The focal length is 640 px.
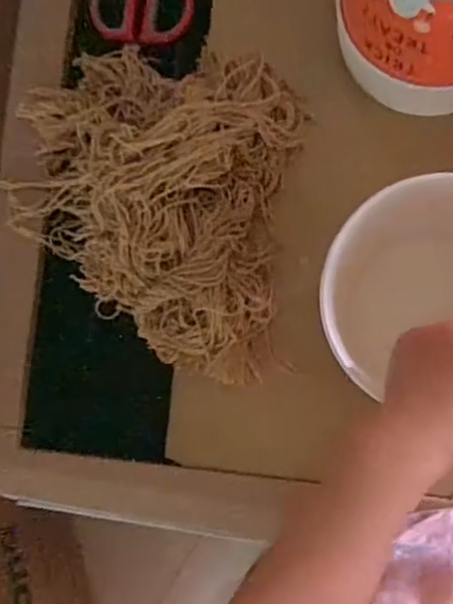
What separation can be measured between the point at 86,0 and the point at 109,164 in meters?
0.195

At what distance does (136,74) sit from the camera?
60.2 centimetres

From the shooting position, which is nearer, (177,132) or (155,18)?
(177,132)

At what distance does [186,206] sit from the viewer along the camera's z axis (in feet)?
1.760

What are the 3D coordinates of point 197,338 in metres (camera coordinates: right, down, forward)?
(-0.025, 0.032, 0.564)

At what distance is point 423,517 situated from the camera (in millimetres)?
507

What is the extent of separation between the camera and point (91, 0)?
0.636 meters

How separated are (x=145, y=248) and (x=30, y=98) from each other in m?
0.214

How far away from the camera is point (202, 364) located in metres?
0.565

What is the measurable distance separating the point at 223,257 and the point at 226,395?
120 millimetres

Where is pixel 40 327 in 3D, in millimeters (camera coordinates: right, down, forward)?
(-174, 24, 618)

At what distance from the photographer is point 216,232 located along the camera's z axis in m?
0.541

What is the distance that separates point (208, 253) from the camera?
1.775 feet

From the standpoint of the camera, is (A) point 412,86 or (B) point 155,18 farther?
(B) point 155,18

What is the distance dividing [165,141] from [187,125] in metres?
0.022

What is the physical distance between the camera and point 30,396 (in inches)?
23.92

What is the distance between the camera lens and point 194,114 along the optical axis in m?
0.521

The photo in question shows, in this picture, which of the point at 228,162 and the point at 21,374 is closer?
the point at 228,162

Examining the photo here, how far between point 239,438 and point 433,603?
0.795 feet

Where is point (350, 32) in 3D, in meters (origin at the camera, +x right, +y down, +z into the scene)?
(0.102, -0.222, 0.526)

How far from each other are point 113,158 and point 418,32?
0.860ft
